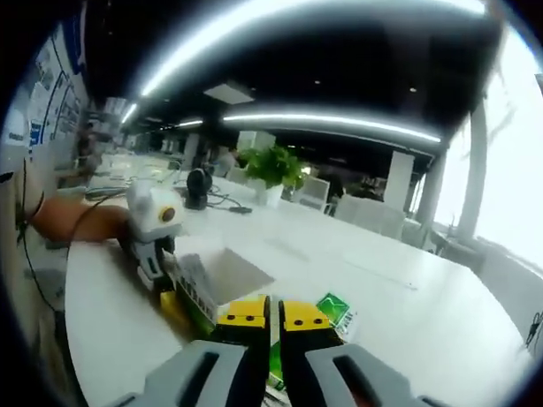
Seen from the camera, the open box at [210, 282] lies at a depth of 16 cm.
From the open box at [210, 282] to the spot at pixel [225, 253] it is 7 cm.
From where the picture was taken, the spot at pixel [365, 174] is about 406 cm away.
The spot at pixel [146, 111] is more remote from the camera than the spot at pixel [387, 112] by 133 cm.
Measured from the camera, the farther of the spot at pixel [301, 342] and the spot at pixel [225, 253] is the spot at pixel [225, 253].
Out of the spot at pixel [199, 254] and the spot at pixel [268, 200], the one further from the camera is the spot at pixel [268, 200].
